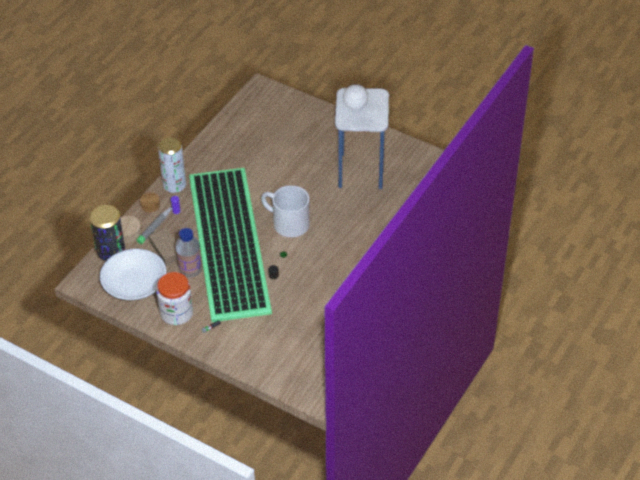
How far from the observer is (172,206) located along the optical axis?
331.3 centimetres

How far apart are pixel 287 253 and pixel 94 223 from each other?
43.0 cm

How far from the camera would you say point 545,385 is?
12.530 ft

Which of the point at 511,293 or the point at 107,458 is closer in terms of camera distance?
the point at 107,458

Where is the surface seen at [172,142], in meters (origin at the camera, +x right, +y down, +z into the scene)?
(-0.333, -0.220, 3.291)

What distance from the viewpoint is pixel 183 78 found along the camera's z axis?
4.615 m

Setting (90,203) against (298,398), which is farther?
(90,203)

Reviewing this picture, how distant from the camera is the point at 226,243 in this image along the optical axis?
10.646ft

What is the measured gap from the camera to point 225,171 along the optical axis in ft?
11.143

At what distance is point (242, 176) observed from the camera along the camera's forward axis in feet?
11.106

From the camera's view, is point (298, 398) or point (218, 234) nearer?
point (298, 398)

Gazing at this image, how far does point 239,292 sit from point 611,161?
1.632m

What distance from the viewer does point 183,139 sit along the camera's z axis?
4.434m

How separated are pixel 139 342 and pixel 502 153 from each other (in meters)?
1.228

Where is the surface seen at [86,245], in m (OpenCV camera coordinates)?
(-0.665, 0.016, 4.155)

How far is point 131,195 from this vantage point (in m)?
4.282

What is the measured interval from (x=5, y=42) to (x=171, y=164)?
5.455ft
